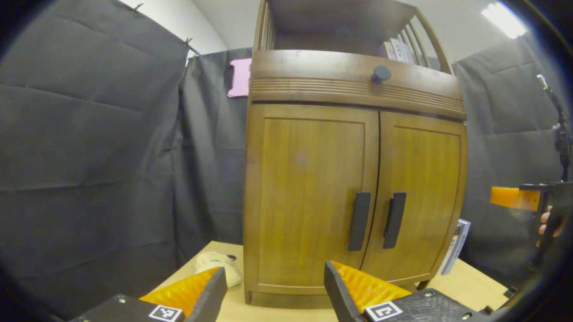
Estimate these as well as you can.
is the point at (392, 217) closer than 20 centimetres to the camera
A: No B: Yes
A
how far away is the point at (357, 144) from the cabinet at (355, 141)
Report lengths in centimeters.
0.9 centimetres.
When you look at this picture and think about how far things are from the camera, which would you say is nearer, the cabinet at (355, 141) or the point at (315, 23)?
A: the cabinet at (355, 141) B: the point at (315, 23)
A
